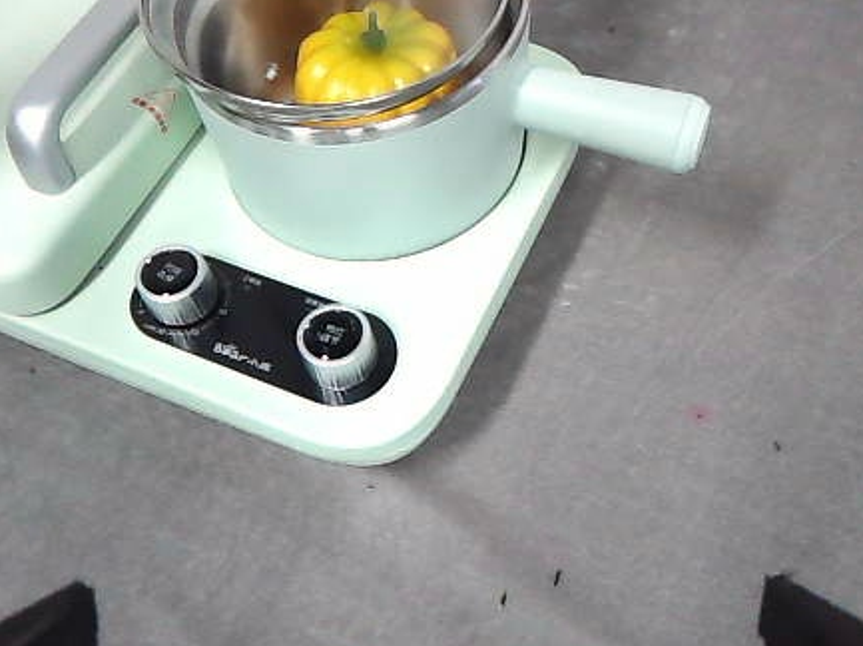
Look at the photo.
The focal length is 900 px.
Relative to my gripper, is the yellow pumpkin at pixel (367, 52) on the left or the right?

Left

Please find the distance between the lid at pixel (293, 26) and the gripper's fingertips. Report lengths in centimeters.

Approx. 39.3 cm

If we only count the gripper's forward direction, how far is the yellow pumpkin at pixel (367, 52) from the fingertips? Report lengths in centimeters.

Approx. 34.6 cm

